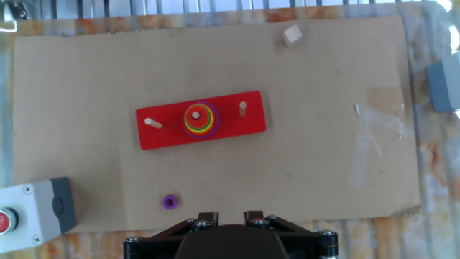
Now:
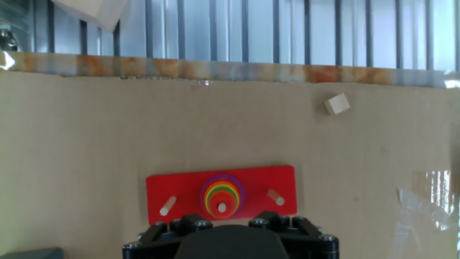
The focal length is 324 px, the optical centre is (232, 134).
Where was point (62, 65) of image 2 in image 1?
[63, 28]
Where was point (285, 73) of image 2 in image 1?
[248, 17]
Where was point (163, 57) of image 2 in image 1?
[144, 14]
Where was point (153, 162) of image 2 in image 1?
[141, 100]
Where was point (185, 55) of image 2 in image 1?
[162, 11]
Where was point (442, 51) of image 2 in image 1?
out of view
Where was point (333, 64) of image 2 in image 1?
[288, 6]
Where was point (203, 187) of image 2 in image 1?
[184, 114]
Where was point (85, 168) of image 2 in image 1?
[85, 109]
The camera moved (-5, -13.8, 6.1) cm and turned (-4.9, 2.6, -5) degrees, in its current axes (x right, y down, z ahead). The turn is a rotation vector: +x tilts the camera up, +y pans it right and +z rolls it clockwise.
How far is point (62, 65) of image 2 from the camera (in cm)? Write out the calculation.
In image 1: (63, 28)
Lens distortion: small
Corrected for the turn = (63, 28) rotated by (4.9, -2.6, 5) degrees = (49, -23)
Shift in y = -23 - 65 = -88 px
Pixels from centre = -23 - 134 = -157 px
Depth = (focal length · move down - pixels from centre · move ahead) / shift = (324 · (-13.8) - (-157) · 6.1) / (-88) = (-4471.2 - (-957.7)) / (-88) = -3513.5 / (-88) = 39.9 cm
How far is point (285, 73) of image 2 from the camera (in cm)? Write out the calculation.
In image 1: (248, 17)
Lens distortion: small
Corrected for the turn = (248, 17) rotated by (4.9, -2.6, 5) degrees = (245, -14)
Shift in y = -14 - 73 = -87 px
Pixels from centre = -14 - 134 = -148 px
Depth = (focal length · move down - pixels from centre · move ahead) / shift = (324 · (-13.8) - (-148) · 6.1) / (-87) = (-4471.2 - (-902.8)) / (-87) = -3568.4 / (-87) = 41.0 cm
